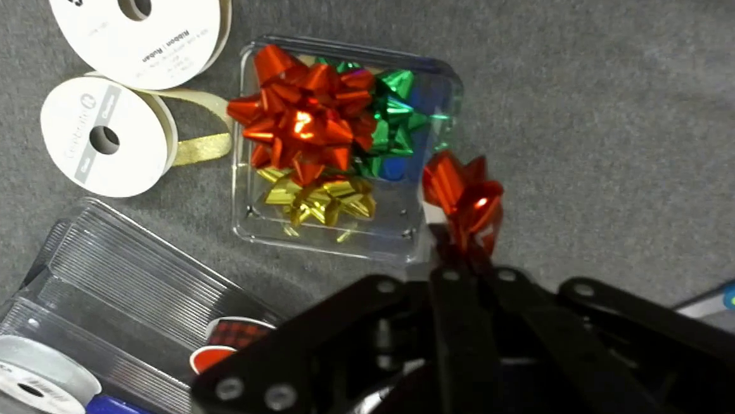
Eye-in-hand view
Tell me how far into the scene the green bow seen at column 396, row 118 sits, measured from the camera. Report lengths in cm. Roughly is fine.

23 centimeters

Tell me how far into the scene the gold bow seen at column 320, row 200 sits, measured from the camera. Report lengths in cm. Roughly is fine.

23 centimeters

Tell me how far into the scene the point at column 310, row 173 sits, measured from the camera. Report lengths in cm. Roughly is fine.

22 centimeters

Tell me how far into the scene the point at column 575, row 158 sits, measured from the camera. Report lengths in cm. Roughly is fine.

32 centimeters

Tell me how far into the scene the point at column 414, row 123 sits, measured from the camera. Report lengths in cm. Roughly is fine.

23 centimeters

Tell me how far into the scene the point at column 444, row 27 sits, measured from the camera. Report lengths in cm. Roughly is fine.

28 centimeters

